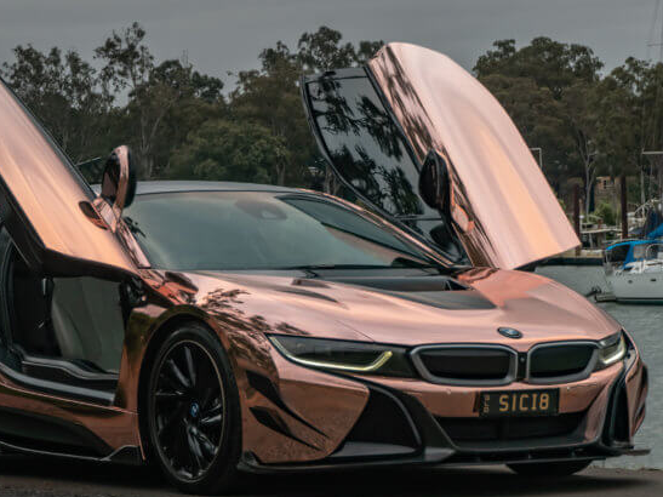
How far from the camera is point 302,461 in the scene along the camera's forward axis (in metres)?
6.59

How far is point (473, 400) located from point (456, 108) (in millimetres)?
3146

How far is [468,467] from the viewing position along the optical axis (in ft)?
27.7

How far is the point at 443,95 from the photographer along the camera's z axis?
9447 mm

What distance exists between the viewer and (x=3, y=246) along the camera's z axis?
843 cm

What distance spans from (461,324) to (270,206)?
1.68 metres

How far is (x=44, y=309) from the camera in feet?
27.2

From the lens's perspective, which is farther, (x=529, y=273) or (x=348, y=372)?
(x=529, y=273)

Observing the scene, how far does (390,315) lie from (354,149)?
9.37 ft

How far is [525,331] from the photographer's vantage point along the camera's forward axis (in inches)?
268

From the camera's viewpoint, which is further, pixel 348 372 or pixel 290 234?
pixel 290 234

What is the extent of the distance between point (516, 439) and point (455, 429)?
31 centimetres

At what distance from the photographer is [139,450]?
23.5ft

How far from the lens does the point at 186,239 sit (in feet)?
25.1

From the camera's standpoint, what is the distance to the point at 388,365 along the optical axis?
6.56 m

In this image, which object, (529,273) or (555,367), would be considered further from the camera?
(529,273)

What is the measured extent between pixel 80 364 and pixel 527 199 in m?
2.73

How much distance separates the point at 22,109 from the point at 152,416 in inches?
73.1

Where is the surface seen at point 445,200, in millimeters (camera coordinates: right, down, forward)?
(561, -236, 8331)

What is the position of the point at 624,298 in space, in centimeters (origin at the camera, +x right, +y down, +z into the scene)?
(1092, 187, 6342)

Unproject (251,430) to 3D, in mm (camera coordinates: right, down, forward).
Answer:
(-315, 718, 6614)
